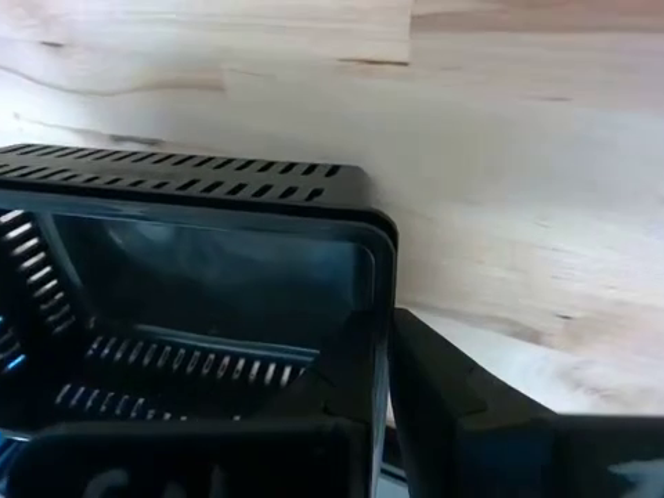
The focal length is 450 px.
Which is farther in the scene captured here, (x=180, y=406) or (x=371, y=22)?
(x=180, y=406)

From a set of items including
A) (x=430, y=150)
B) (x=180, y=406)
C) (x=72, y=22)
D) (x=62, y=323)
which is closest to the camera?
(x=430, y=150)

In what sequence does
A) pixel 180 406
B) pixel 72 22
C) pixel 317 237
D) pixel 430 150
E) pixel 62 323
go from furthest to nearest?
pixel 62 323 > pixel 180 406 > pixel 72 22 > pixel 430 150 > pixel 317 237

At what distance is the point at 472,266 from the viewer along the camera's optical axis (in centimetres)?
15.4

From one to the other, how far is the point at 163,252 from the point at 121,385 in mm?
61

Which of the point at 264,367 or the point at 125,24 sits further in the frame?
the point at 264,367

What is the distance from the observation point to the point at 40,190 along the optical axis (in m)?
0.121

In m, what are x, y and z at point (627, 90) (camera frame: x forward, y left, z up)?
(0.105, -0.070, 0.037)

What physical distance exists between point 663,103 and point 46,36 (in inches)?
8.03

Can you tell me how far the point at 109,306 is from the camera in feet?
0.706

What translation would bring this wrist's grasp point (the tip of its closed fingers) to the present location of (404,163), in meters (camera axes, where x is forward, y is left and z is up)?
(0.032, -0.012, 0.047)

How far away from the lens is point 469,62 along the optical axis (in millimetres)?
115

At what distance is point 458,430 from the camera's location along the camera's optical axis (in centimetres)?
5.6

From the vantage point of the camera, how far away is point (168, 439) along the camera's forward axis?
0.117ft

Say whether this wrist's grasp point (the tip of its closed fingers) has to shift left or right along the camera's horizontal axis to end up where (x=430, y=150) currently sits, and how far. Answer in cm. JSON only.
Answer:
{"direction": "right", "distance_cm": 1.9}

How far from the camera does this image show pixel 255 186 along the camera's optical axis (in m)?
0.123

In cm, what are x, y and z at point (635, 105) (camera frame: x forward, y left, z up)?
(10.6, -7.3, 3.4)

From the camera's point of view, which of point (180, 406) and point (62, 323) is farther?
point (62, 323)

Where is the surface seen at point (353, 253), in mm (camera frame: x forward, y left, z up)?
(166, -8, -2)

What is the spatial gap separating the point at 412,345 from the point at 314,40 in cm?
9.2

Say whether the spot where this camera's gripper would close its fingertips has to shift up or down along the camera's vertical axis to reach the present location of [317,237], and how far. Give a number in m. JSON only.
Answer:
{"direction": "up", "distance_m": 0.023}

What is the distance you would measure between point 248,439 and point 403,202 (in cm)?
12.2

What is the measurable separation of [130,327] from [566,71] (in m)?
0.206

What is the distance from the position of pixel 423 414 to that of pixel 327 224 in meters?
0.048

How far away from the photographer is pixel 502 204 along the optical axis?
0.135 meters

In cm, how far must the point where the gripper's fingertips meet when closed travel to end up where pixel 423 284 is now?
6.4

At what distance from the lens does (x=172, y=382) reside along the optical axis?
0.643ft
